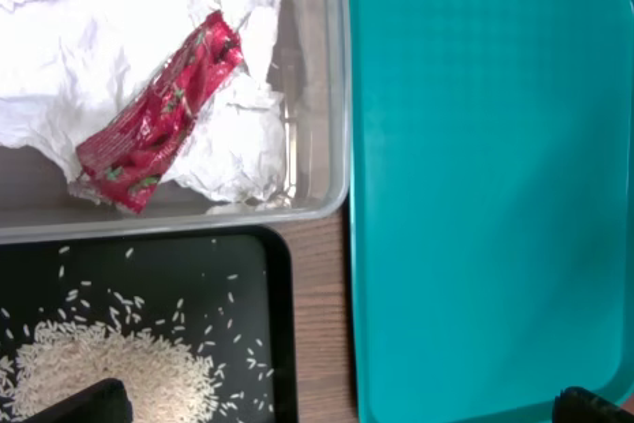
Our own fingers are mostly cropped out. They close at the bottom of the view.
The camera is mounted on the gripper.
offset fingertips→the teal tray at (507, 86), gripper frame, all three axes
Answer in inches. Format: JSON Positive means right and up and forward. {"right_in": 5.5, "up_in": 1.2, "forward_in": 12.8}
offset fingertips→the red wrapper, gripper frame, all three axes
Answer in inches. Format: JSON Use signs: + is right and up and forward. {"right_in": -4.6, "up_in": 0.5, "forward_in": 6.6}
